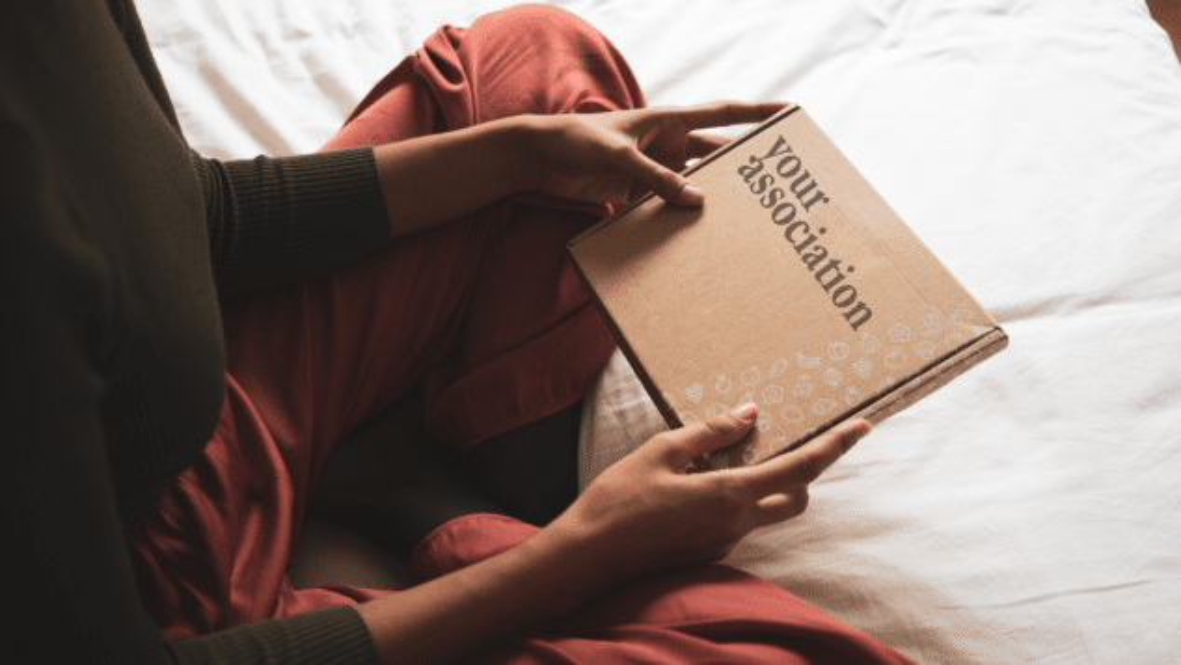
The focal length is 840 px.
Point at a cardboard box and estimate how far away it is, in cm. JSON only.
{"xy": [779, 293], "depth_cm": 49.2}
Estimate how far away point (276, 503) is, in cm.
49.6
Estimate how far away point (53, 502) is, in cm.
33.9
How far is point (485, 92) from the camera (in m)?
0.612
